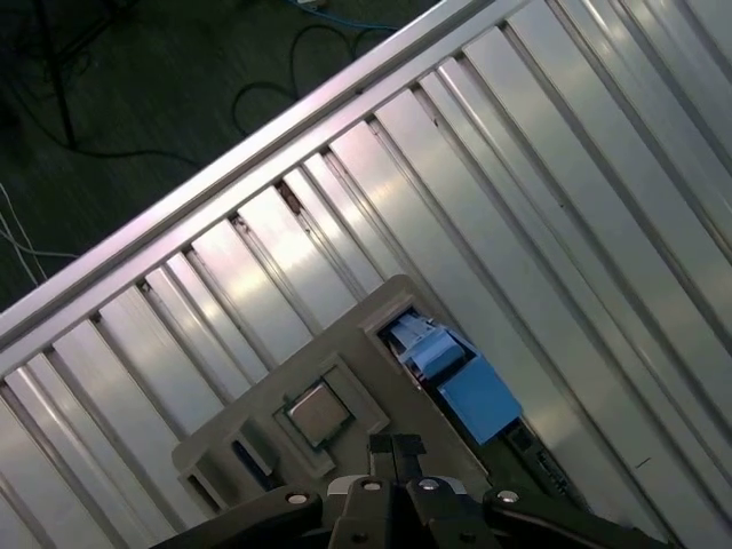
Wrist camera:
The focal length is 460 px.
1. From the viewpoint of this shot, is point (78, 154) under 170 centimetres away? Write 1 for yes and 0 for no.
1
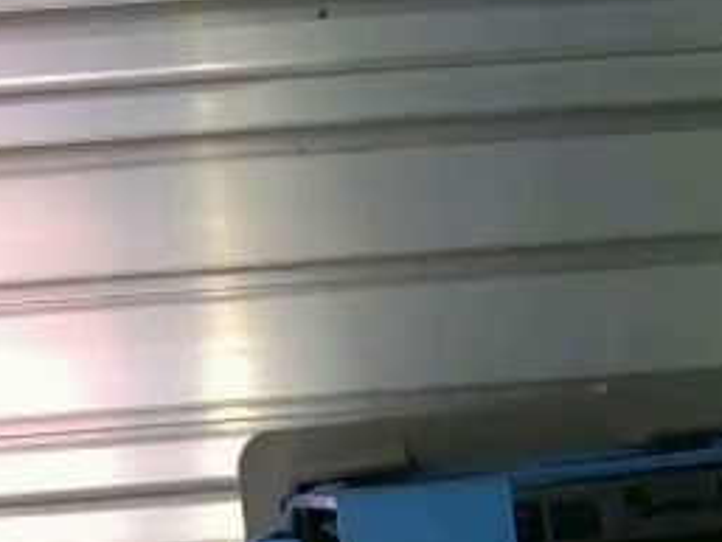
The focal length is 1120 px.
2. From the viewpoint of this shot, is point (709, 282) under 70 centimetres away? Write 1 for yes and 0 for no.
1
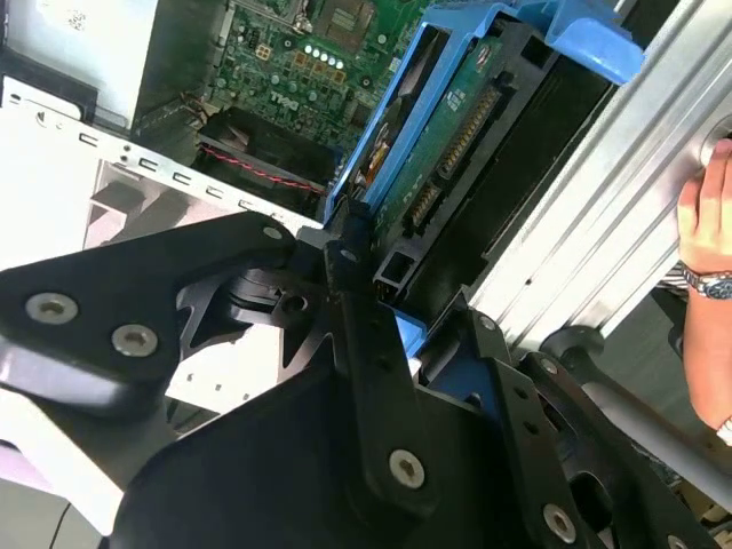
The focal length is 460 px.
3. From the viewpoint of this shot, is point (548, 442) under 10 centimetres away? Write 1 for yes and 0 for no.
1
